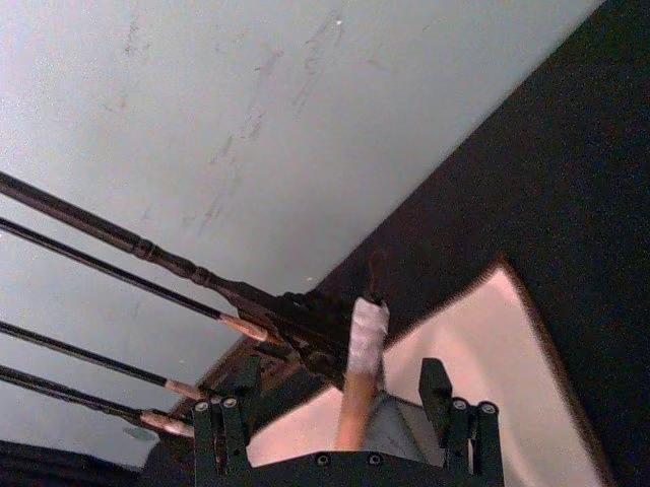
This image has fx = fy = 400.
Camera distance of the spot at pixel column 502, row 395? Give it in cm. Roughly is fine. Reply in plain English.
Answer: About 22 centimetres from the camera.
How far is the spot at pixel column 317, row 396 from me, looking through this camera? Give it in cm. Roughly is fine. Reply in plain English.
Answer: Roughly 38 centimetres from the viewpoint.
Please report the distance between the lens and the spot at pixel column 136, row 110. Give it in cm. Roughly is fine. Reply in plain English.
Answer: Roughly 36 centimetres.
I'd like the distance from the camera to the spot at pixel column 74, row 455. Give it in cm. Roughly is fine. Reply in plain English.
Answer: The camera is 92 centimetres from the spot at pixel column 74, row 455.
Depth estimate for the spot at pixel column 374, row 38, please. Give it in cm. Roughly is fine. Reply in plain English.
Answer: 32 centimetres, roughly.
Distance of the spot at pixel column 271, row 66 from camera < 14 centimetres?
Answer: no
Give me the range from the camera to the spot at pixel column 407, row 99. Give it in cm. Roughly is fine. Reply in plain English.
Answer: Roughly 35 centimetres.
